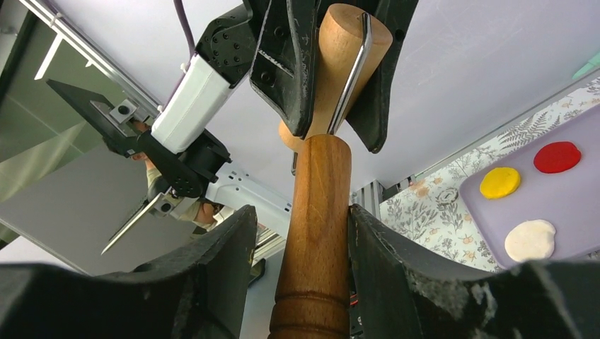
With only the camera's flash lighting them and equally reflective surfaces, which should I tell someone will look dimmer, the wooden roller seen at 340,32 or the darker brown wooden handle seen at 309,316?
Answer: The wooden roller
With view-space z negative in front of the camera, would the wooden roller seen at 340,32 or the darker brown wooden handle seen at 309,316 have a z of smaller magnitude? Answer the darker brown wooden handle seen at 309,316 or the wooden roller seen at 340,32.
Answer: The darker brown wooden handle
